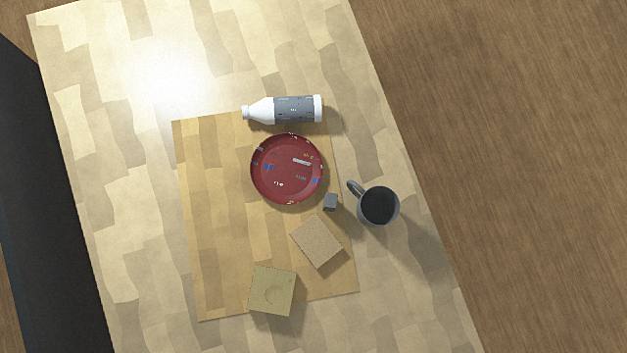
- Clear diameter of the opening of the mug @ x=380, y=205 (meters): 0.07 meters
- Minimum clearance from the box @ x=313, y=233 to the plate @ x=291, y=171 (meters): 0.03 meters
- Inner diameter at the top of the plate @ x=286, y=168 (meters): 0.15 meters
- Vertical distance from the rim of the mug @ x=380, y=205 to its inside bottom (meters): 0.09 meters
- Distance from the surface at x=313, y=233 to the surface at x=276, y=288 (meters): 0.13 meters
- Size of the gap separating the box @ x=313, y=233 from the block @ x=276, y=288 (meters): 0.03 meters
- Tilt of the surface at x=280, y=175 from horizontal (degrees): 0 degrees
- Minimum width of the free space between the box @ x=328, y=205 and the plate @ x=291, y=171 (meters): 0.02 meters
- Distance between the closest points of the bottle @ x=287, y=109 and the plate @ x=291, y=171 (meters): 0.02 meters
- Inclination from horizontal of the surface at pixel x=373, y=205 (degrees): 0 degrees
